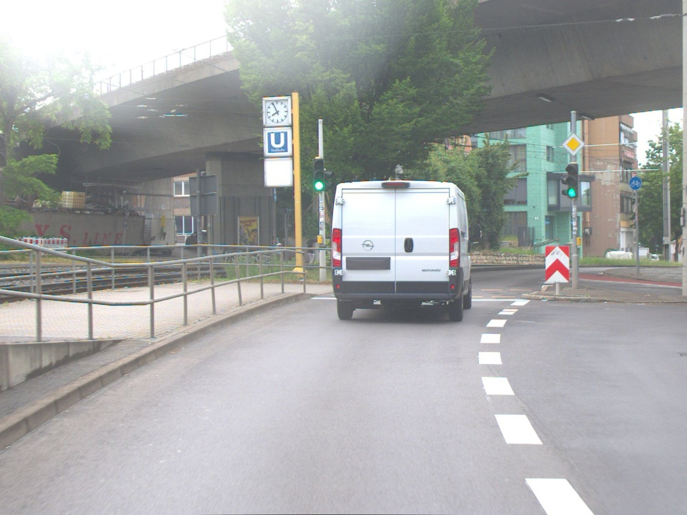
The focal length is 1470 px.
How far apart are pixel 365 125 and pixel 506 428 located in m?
27.1

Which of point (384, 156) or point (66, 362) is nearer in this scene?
point (66, 362)

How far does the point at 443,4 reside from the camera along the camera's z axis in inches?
1557

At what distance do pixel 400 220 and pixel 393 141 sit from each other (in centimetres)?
1751

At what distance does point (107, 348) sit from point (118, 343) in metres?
0.52

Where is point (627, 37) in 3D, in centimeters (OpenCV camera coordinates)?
(926, -714, 4819)

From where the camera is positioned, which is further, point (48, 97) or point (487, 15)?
point (48, 97)

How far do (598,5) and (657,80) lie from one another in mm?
3670

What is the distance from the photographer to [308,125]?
124ft

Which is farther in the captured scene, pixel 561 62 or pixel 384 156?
pixel 561 62

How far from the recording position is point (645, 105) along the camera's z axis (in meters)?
56.5

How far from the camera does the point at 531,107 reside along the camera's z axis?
5798 cm

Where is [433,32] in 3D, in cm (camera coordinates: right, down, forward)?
(241, -603, 3971)

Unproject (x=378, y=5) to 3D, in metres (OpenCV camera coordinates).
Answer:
(0.99, -7.11, 41.73)

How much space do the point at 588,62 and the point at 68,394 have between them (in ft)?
133

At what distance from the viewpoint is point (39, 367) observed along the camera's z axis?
42.0ft

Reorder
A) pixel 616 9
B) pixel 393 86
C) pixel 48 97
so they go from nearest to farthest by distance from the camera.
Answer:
pixel 393 86 → pixel 616 9 → pixel 48 97

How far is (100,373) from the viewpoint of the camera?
45.2 feet

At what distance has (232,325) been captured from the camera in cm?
2150

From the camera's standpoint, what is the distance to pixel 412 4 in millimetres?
39418

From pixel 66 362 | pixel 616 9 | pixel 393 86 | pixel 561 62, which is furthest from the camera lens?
pixel 561 62

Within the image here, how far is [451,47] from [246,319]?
61.4 feet

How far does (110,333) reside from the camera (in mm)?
18492
